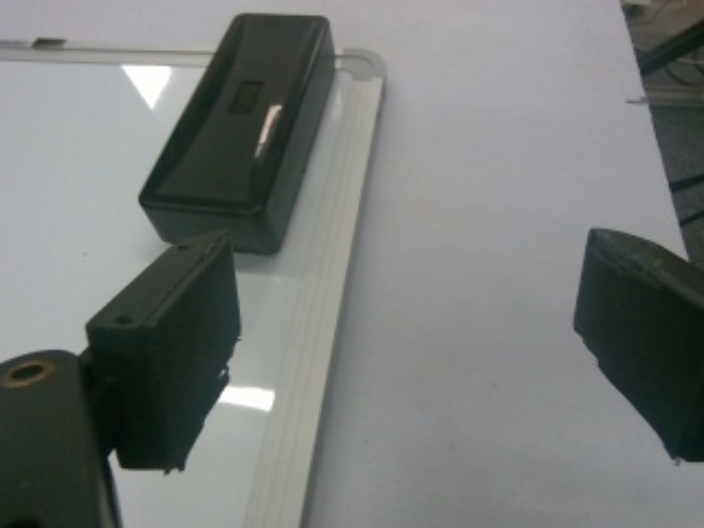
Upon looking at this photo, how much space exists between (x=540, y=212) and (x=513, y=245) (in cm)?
2.3

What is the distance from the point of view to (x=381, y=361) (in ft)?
0.586

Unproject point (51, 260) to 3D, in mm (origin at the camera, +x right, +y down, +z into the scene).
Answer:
(-129, -1, 211)

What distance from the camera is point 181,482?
0.522 feet

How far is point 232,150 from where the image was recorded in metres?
0.190

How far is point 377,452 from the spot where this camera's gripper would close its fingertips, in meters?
0.076

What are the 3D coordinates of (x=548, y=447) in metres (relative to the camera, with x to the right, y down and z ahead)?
(0.066, 0.062, 0.157)

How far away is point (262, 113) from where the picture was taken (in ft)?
0.657

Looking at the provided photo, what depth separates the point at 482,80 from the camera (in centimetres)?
26.0

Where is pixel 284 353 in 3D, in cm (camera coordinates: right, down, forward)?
(-2.4, 3.3, 17.6)

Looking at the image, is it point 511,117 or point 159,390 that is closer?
point 159,390

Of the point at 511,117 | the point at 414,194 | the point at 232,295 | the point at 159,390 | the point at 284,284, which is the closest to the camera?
the point at 159,390

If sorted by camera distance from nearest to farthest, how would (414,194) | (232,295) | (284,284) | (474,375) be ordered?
1. (232,295)
2. (474,375)
3. (284,284)
4. (414,194)

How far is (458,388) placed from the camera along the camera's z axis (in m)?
0.171

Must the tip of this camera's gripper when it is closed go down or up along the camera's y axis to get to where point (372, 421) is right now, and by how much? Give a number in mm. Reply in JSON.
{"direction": "down", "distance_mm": 49}

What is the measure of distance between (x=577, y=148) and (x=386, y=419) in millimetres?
160

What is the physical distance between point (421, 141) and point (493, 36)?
0.100 metres

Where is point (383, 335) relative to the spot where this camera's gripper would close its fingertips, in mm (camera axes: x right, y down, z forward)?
(-1, 21, 72)

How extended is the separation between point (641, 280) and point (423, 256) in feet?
0.407

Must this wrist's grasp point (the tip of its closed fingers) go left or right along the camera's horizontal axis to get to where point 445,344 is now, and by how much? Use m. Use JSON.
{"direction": "right", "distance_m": 0.022}

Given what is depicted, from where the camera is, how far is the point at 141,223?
0.218 metres

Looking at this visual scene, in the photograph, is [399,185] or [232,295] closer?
[232,295]

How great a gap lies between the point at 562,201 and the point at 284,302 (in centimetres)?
13.1

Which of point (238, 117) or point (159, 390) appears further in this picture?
point (238, 117)

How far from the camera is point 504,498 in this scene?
150 mm

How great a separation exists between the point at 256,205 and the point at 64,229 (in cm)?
10.4

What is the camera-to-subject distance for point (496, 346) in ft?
0.583
